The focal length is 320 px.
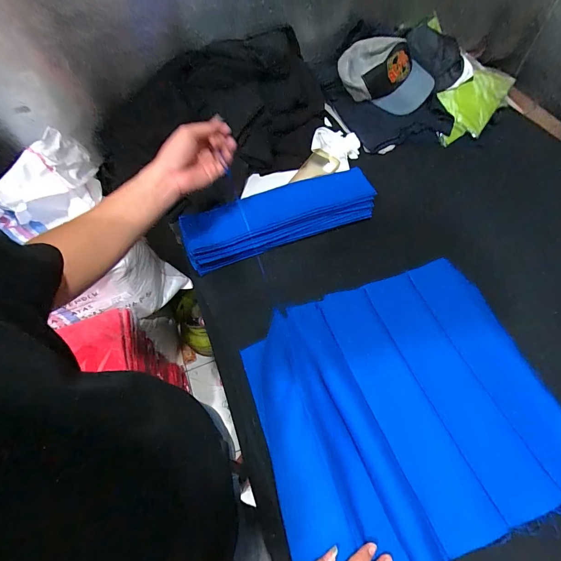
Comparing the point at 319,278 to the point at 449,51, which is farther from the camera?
the point at 319,278

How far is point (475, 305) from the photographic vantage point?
580mm

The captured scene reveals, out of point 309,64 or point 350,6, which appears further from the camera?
point 309,64

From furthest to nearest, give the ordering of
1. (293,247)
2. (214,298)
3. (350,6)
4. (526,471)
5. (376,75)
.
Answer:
1. (214,298)
2. (293,247)
3. (376,75)
4. (350,6)
5. (526,471)

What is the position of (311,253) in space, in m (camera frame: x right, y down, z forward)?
(0.109, -0.095, 1.122)

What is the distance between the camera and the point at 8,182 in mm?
712

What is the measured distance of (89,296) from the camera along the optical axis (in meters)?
0.891

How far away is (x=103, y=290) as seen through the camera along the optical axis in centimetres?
89.0

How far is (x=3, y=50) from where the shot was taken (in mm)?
761

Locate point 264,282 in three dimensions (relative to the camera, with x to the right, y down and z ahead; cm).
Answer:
(-6.2, 0.7, 120.5)

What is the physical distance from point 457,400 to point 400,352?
0.119 metres

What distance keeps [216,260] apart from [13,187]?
1.553 ft

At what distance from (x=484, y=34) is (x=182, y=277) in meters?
1.296

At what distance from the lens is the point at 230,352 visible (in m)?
1.313

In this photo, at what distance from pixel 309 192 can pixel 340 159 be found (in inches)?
7.78

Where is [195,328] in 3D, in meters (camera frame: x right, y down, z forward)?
(-0.339, 0.190, 1.272)

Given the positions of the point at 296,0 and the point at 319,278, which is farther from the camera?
the point at 319,278

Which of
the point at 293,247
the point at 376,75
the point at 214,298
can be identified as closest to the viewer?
the point at 376,75

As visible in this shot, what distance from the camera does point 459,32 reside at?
3.263ft

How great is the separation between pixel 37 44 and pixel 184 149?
630mm

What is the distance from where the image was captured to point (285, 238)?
70.0cm

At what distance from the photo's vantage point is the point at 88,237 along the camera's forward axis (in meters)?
0.456

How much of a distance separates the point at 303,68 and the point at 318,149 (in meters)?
0.257
